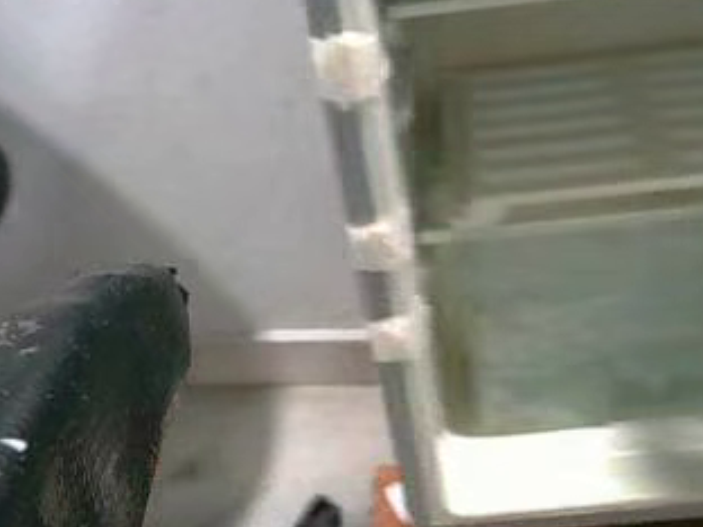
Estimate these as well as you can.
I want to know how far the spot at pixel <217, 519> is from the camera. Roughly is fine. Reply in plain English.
The camera is separated from the spot at pixel <217, 519> by 44 inches.
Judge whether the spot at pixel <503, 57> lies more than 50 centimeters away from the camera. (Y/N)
Y.
